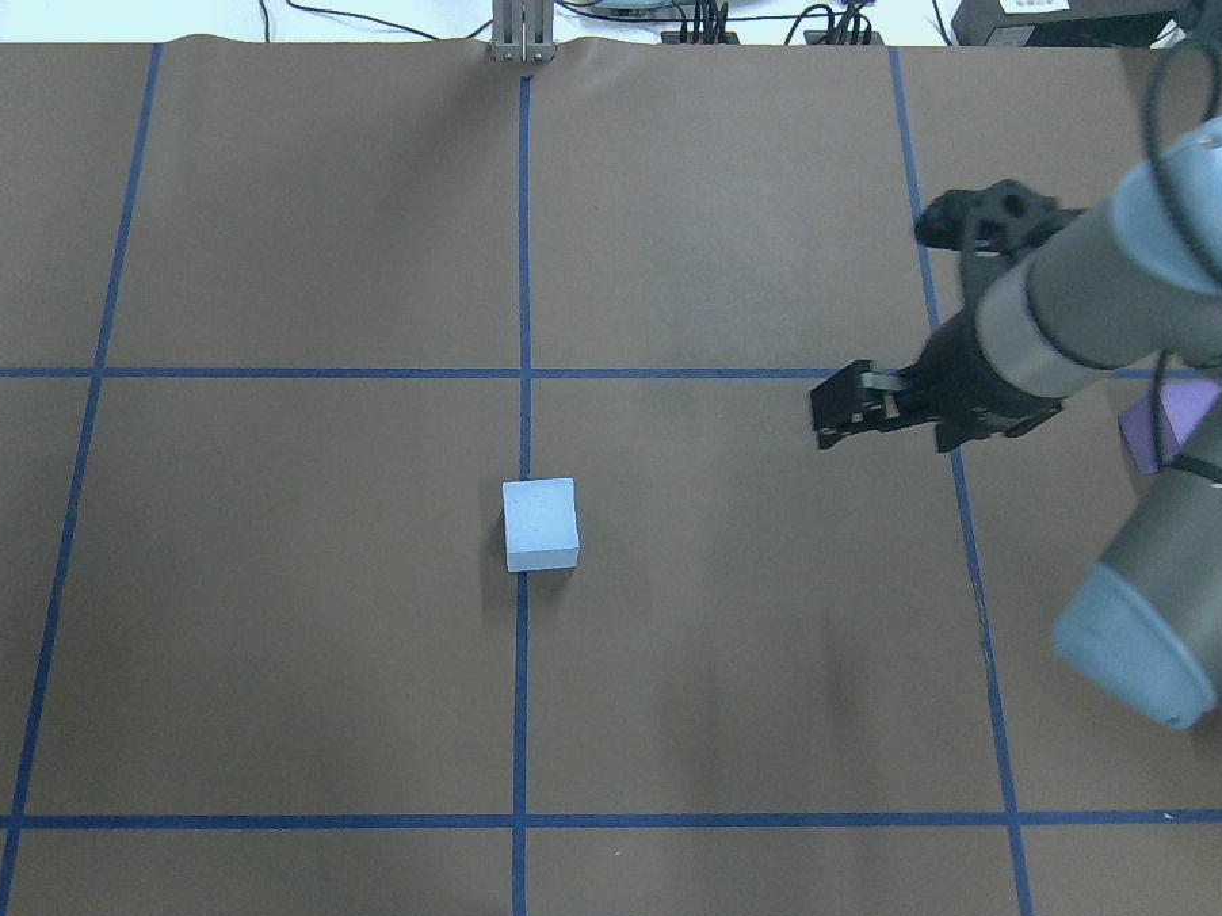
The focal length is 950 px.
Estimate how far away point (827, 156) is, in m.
0.99
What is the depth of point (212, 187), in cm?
97.2
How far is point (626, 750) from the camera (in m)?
0.78
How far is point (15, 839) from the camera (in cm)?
74.5
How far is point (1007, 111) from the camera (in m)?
1.02
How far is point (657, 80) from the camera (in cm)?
102.6
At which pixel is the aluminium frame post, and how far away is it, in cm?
(522, 30), 99.1 cm
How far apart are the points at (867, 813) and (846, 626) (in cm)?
15.3
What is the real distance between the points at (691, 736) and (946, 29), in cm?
95.8
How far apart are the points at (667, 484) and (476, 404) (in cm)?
19.4
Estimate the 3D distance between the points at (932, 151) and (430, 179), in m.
0.53
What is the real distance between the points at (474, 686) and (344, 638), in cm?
12.0
